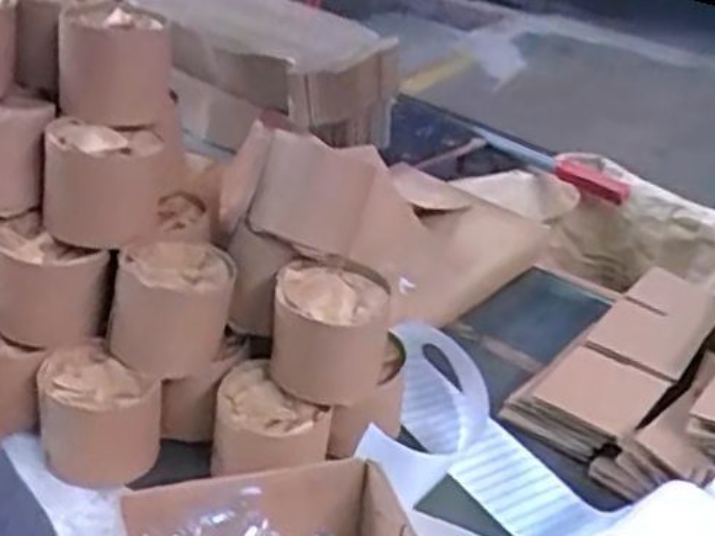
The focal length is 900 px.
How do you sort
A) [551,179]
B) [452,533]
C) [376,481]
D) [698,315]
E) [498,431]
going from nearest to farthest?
[376,481] < [452,533] < [498,431] < [698,315] < [551,179]

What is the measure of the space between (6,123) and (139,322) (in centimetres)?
19.9

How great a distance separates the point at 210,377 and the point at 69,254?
153mm

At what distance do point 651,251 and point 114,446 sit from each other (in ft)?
3.286

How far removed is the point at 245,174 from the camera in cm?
109.5

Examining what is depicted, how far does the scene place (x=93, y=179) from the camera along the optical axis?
2.345ft

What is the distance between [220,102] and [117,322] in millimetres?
624

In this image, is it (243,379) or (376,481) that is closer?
(376,481)

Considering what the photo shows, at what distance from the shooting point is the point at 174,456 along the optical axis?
0.770 meters

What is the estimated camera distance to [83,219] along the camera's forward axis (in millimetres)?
718

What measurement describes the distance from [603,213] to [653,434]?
0.757 metres

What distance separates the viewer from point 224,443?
70.1 cm

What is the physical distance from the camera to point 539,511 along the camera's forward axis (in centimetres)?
75.3

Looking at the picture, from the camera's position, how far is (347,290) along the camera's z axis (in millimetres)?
712

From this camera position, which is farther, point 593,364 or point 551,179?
point 551,179

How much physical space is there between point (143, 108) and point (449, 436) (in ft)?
1.322

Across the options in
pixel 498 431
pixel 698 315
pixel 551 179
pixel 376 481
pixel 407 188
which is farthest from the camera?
pixel 551 179

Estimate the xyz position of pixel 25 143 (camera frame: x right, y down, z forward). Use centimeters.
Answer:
(-27.1, -10.2, 73.7)

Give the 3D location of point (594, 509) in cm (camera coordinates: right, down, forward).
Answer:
(19.8, 20.1, 74.7)

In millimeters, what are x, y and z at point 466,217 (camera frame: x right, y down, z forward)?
(127, -58, 1041)

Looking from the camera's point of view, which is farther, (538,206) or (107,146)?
(538,206)

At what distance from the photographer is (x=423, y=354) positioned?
0.884m

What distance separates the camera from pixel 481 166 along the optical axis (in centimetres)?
155.6
